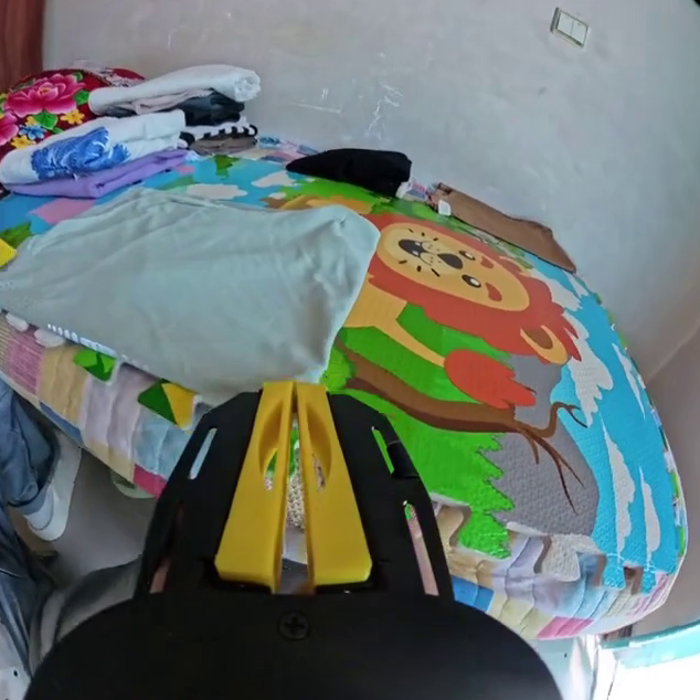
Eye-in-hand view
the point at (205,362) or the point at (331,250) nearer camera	The point at (205,362)
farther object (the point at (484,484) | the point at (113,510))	The point at (113,510)
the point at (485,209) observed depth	109 centimeters
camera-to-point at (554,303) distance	62 centimeters
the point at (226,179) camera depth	71 centimeters
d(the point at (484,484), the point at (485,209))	113 centimeters
